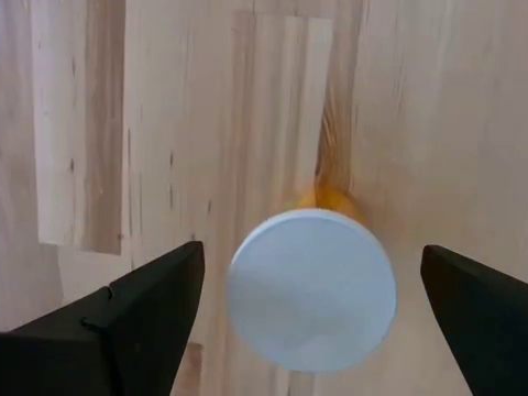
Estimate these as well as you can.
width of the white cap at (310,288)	0.045 m
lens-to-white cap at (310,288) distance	0.093 m
